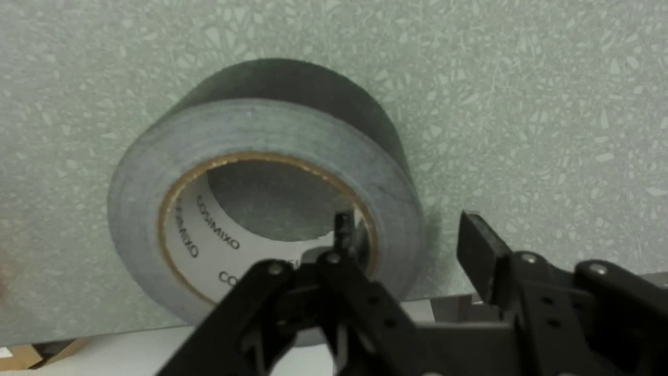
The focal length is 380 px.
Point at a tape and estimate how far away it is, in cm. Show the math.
Position in the image: (272, 152)
Edge pixels: (108, 207), (408, 169)
Span in pixels = sqrt((408 - 108)^2 + (207 - 169)^2) = 302 px
Real span: about 10.7 cm
Distance = focal length * real span / span in pixels = 380 * 10.7 / 302 = 13.5 cm
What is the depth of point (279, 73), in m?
0.14
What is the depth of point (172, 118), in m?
0.12
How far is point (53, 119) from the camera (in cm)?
17.3
